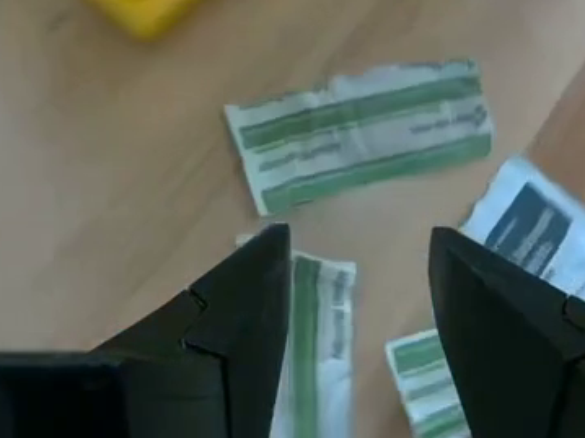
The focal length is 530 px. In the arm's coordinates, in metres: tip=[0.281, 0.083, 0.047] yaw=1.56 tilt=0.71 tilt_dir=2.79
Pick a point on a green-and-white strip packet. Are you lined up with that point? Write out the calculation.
Green-and-white strip packet: pixel (396, 122)
Where the gripper would land if it went straight down: (310, 281)
Gap right in the picture ≈ 0.026 m
Gap up in the picture ≈ 0.049 m
Picture right, in the arm's axes = (cos(yaw), sin(yaw)) = (cos(1.56), sin(1.56)) = (0.011, 1.000)
Picture up, in the arm's axes = (-sin(yaw), cos(yaw)) = (-1.000, 0.011)
Move = gap right · picture right + gap up · picture up = 0.026 · (0.011, 1.000) + 0.049 · (-1.000, 0.011) = (-0.049, 0.027) m
Goal = tip + move = (0.281, 0.083) + (-0.049, 0.027) = (0.232, 0.110) m
Length of the move = √((-0.049)² + 0.027²) = 0.056 m
Lined up (within 0.02 m)? 0.056 ≥ 0.02, so no
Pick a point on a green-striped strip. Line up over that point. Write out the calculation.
Green-striped strip: pixel (316, 186)
Where the gripper would land if it went straight down: (310, 281)
Gap right in the picture ≈ 0.002 m
Gap up in the picture ≈ 0.028 m
Picture right, in the arm's axes = (cos(yaw), sin(yaw)) = (cos(1.56), sin(1.56)) = (0.011, 1.000)
Picture up, in the arm's axes = (-sin(yaw), cos(yaw)) = (-1.000, 0.011)
Move = gap right · picture right + gap up · picture up = 0.002 · (0.011, 1.000) + 0.028 · (-1.000, 0.011) = (-0.028, 0.002) m
Goal = tip + move = (0.281, 0.083) + (-0.028, 0.002) = (0.253, 0.085) m
Length of the move = √((-0.028)² + 0.002²) = 0.028 m
Lined up before moving (within 0.02 m)? 0.028 ≥ 0.02, so no
